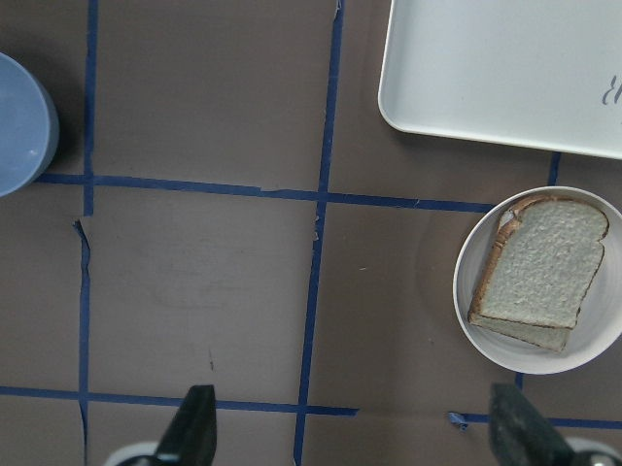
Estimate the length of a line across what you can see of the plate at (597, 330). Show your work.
Physical span ≈ 19.6 cm
Opposite edges: (537, 188), (537, 373)
Span in the image = 373 − 188 = 185 px
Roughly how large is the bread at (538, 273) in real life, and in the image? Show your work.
Physical span ≈ 15.5 cm
Opposite edges: (516, 337), (565, 197)
Span in the image = √((565 − 516)² + (337 − 197)²) = 148 px
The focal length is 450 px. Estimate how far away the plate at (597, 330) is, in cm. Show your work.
Depth = focal length × physical span / span in the image = 450 × 19.6 / 185 = 47.7 cm
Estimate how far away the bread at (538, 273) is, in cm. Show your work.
Depth = focal length × physical span / span in the image = 450 × 15.5 / 148 = 47.1 cm
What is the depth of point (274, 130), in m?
0.459
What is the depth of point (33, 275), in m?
0.473
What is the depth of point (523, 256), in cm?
44.1
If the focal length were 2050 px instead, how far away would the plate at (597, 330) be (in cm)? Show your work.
Depth = focal length × physical span / span in the image = 2050 × 19.6 / 185 = 217.2 cm
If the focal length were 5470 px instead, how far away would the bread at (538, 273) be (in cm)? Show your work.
Depth = focal length × physical span / span in the image = 5470 × 15.5 / 148 = 572.9 cm
